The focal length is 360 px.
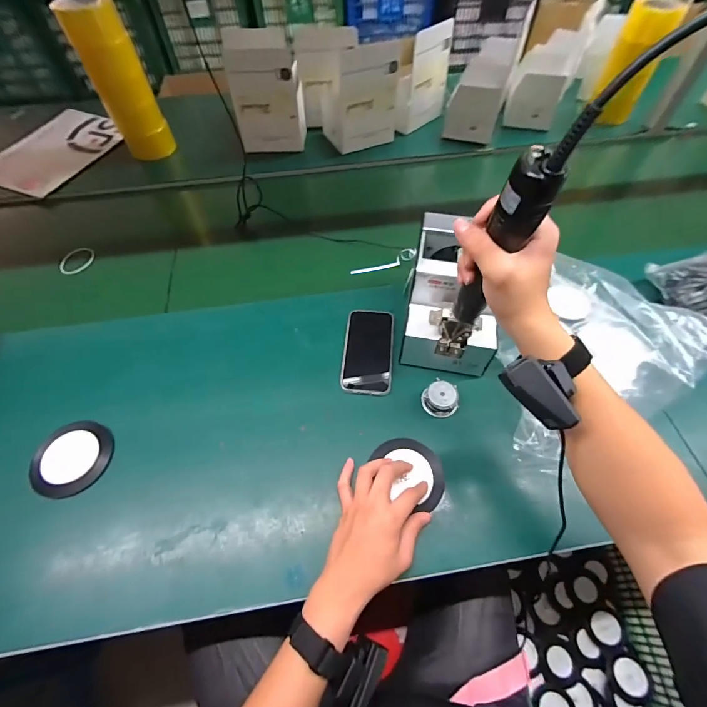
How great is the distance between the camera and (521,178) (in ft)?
0.87

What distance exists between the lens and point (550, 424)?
0.32 meters

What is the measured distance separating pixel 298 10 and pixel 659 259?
2.04 metres

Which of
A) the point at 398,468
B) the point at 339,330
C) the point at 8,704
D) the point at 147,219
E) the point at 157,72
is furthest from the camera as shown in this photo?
the point at 157,72

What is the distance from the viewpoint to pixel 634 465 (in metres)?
0.31

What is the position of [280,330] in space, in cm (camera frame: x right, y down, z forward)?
(-12.2, -3.9, 60.9)

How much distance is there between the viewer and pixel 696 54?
30.98 inches

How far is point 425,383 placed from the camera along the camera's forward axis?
1.745 feet

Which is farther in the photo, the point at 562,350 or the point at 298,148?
the point at 298,148

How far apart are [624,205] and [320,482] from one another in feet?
3.54

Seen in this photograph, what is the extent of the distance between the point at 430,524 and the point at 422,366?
0.21 meters

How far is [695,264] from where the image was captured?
0.56 m

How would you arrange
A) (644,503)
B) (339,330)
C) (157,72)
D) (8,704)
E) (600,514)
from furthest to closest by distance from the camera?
(157,72), (8,704), (339,330), (600,514), (644,503)

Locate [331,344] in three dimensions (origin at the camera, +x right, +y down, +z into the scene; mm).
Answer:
(-34, -14, 572)

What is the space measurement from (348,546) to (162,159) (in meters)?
0.99

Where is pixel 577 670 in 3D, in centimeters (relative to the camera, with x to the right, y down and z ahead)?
(55.8, 78.9, 90.5)

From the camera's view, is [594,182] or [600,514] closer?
[600,514]

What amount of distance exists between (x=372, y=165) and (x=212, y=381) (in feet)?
2.42

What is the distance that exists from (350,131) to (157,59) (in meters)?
1.73

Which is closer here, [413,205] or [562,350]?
[562,350]

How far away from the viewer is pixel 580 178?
1.09m

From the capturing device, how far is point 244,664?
1.548 feet

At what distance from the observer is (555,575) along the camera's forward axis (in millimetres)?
1007
